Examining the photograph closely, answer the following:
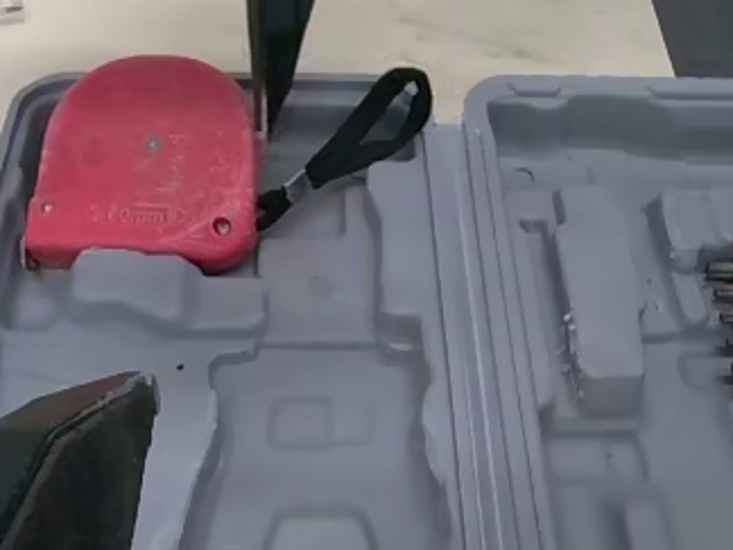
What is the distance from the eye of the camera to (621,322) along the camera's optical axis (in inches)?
8.50

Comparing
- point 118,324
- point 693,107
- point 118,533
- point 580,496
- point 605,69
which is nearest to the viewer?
point 118,533

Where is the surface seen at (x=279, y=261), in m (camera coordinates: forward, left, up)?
(0.239, 0.023, 0.003)

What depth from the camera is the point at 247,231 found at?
230mm

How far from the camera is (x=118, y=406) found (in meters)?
0.088

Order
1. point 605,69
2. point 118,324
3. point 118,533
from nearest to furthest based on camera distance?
point 118,533, point 118,324, point 605,69

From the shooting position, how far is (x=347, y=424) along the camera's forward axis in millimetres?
211

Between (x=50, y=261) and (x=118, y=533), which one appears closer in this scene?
(x=118, y=533)

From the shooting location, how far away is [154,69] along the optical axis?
24.9cm

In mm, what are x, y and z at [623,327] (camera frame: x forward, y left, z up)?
(215, -63, -13)

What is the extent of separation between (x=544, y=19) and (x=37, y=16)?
176 mm

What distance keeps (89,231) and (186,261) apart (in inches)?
1.00

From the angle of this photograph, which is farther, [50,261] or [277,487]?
[50,261]

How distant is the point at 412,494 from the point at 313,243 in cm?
7.6

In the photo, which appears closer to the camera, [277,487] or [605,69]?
[277,487]

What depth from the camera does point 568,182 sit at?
25.3cm

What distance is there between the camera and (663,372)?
219 millimetres

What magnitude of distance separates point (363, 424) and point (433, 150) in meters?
0.083

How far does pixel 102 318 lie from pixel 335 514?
0.256ft

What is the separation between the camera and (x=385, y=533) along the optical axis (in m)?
0.195

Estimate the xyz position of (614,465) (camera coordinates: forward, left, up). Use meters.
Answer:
(0.204, -0.058, -0.044)

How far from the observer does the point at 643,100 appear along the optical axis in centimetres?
26.2

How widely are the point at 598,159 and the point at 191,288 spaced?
123 mm
